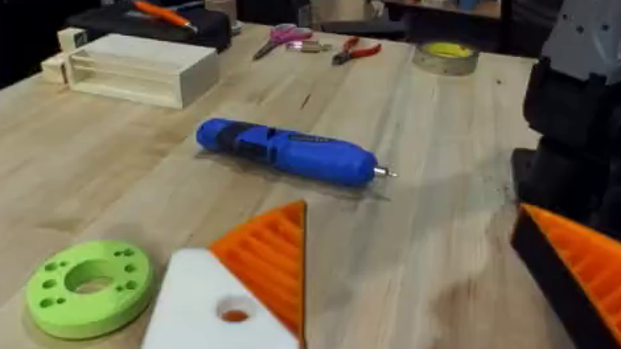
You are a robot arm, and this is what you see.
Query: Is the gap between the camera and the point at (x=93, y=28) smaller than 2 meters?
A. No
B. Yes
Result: B
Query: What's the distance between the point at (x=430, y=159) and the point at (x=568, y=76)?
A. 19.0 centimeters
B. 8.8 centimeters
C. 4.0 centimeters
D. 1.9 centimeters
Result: A
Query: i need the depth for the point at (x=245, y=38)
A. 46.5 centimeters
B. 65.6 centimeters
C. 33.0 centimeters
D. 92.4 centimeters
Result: D
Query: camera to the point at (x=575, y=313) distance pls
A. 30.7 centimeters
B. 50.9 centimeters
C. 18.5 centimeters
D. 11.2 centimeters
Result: C
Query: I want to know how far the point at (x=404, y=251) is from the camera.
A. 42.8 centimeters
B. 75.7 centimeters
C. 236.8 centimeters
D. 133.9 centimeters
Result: A
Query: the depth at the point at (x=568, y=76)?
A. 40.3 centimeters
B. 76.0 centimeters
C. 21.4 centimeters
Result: A
